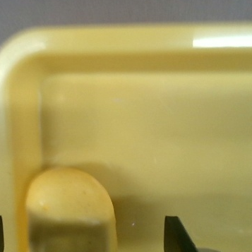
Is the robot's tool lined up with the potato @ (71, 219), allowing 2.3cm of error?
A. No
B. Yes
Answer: B
